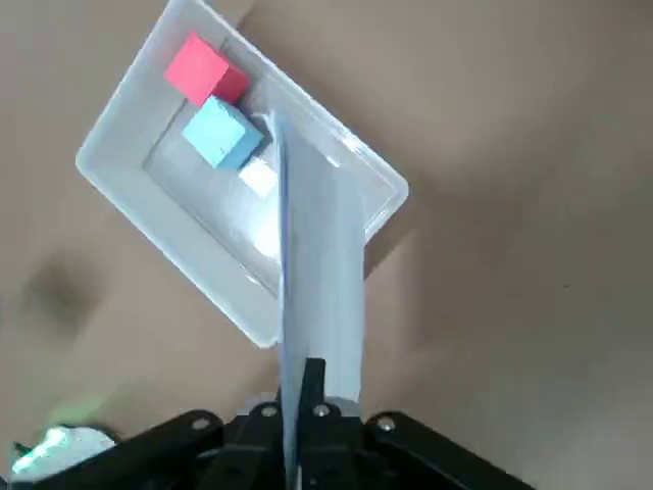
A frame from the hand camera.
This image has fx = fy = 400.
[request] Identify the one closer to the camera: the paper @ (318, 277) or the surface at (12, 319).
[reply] the paper @ (318, 277)
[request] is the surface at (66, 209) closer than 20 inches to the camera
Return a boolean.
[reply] false
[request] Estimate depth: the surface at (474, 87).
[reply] 44.9 centimeters
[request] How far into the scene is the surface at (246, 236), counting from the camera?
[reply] 53.7 centimeters
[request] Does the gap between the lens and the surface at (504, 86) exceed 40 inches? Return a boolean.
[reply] false
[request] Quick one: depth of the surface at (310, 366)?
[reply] 14.1 centimeters
